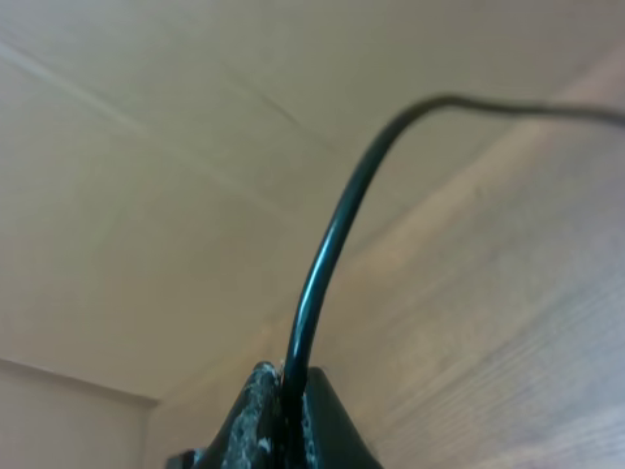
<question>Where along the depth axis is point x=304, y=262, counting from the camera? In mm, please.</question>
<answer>It's 760 millimetres away.</answer>
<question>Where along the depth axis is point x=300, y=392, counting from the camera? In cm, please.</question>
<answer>Its depth is about 8.0 centimetres.</answer>
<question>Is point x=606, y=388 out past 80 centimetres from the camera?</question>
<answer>nope</answer>
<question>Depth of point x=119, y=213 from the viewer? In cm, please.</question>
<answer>Close to 65.8 centimetres.</answer>
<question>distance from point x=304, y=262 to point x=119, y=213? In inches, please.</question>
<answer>12.6 inches or so.</answer>
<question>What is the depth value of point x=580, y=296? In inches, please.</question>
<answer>Roughly 17.8 inches.</answer>
